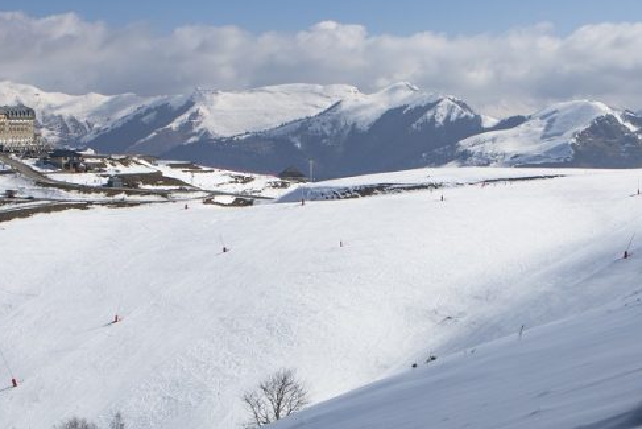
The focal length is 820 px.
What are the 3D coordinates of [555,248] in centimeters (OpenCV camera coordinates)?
(1733, 253, 5865)

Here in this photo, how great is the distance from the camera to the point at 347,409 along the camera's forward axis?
16.2m

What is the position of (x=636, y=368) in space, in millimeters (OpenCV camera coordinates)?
(3897, 1901, 9839)

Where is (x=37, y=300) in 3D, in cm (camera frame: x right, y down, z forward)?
(-1857, 551, 5891)

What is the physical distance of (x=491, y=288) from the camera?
52559mm

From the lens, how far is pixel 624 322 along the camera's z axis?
15773 millimetres

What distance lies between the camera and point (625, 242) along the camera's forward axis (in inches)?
2132

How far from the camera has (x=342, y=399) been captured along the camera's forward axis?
19840 mm

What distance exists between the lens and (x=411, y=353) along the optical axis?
150 feet

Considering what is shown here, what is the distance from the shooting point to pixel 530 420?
8.80 metres

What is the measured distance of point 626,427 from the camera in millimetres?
6953

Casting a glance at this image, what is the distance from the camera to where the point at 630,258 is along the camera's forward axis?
49.3 meters
